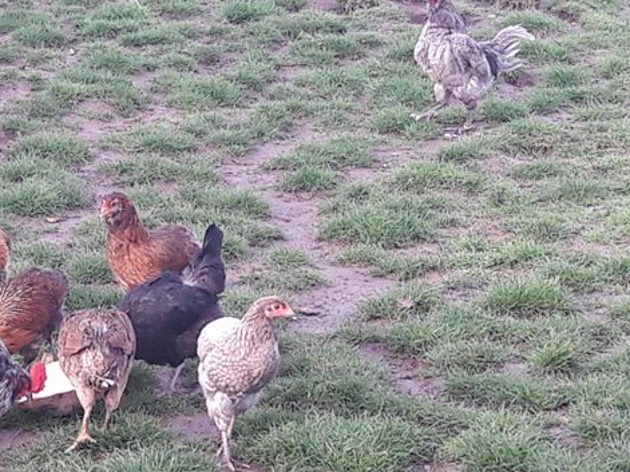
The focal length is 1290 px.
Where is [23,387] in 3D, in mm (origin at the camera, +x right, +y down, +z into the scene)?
(-1331, 693, 5818)

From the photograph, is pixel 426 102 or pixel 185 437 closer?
pixel 185 437

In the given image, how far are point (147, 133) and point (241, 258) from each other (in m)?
2.26

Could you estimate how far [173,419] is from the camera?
605 cm

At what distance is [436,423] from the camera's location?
5972 millimetres

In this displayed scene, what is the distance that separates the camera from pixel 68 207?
852 centimetres

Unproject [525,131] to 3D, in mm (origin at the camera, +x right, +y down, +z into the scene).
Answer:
(1605, -803, 10096)

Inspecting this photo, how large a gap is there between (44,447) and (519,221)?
391cm

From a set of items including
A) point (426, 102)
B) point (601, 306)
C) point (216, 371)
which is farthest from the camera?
point (426, 102)

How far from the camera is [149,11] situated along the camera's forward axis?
12275 mm

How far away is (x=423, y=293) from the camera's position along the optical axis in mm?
7331

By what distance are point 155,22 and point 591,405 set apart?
23.5 ft

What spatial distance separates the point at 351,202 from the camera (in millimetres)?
8737

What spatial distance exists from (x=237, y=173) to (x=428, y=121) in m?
1.84

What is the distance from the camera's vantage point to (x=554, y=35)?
40.5ft

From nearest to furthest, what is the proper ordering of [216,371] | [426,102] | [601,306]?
[216,371], [601,306], [426,102]

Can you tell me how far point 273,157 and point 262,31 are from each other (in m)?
2.72

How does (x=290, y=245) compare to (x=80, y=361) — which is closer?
(x=80, y=361)

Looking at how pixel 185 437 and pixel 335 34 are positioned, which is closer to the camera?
pixel 185 437

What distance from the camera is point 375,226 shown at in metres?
8.29

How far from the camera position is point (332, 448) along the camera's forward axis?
18.3 feet

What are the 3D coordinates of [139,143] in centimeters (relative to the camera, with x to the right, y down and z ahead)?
(-130, -69, 954)

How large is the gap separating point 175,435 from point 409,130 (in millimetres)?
4863
